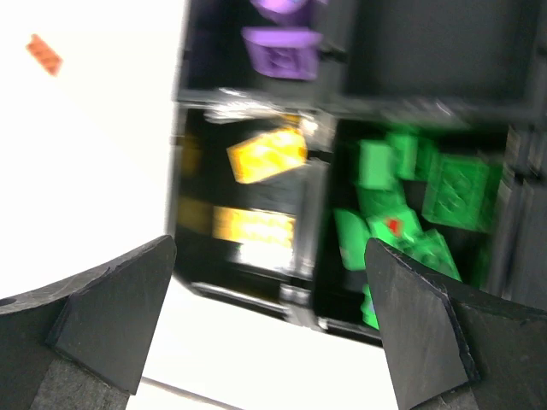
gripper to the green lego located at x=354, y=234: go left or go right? Right.
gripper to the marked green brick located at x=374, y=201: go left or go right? Right.
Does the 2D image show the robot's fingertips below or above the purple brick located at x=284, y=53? Below.
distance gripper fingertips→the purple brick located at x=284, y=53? 18.3 cm.
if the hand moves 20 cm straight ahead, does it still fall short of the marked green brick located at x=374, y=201 No.
